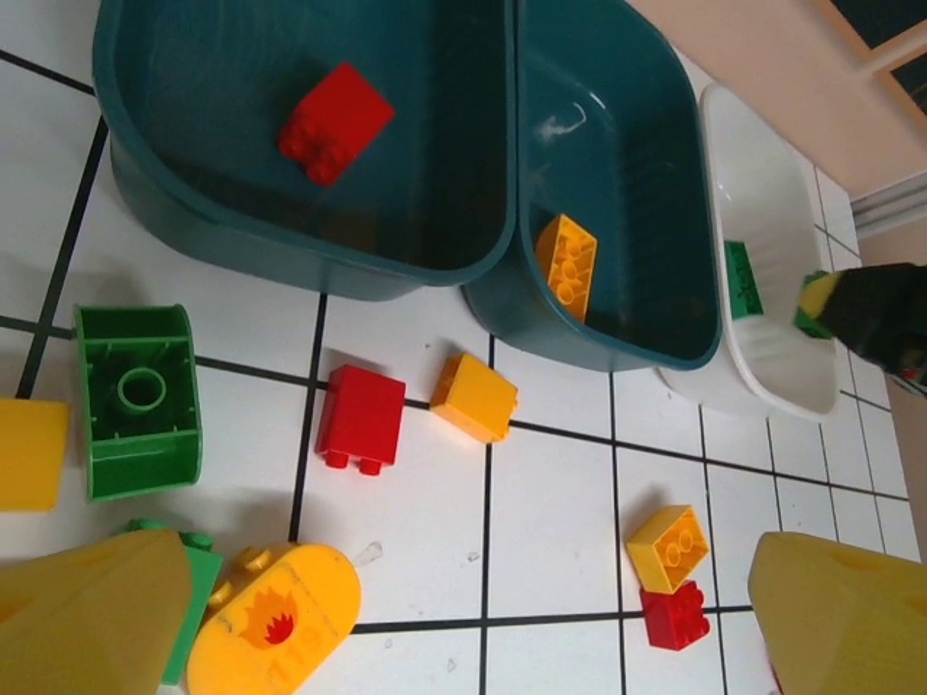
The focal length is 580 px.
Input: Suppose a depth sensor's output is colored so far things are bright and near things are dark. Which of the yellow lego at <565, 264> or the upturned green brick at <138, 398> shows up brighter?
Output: the yellow lego
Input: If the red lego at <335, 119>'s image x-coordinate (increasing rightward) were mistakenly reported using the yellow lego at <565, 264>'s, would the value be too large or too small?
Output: too large
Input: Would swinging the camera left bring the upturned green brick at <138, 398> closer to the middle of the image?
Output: yes
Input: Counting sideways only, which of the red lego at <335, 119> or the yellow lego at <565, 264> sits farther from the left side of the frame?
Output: the yellow lego
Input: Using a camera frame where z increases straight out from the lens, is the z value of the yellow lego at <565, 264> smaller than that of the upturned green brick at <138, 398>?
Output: no
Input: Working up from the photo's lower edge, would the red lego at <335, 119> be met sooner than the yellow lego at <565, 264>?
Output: no
